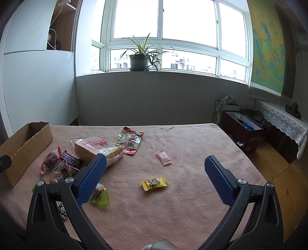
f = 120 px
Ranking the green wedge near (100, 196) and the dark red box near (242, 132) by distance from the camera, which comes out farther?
The dark red box
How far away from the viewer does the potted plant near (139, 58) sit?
719 mm
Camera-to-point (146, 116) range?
889 mm
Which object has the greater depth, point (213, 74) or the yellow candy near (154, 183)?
Point (213, 74)
